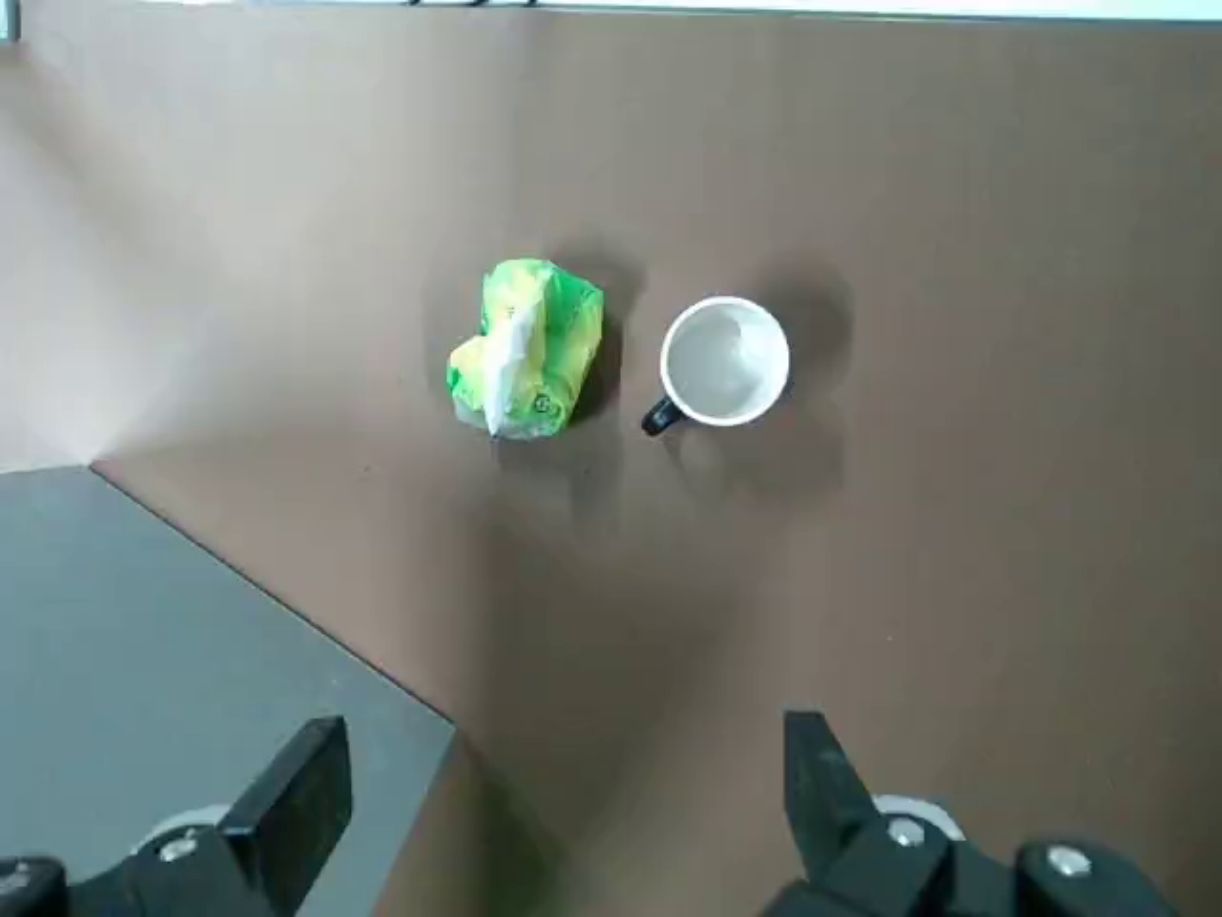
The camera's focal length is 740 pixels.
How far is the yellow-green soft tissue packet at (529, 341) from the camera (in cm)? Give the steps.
True span ≈ 13.7 cm
Opposite edges: (490, 432), (561, 271)
Span in pixels = √((561 - 490)² + (432 - 271)²) = 176 px
Distance = focal length · true span / span in pixels = 740 · 13.7 / 176 = 57.6 cm
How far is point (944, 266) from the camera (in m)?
0.626
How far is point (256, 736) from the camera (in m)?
0.483
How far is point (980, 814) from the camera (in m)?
0.664
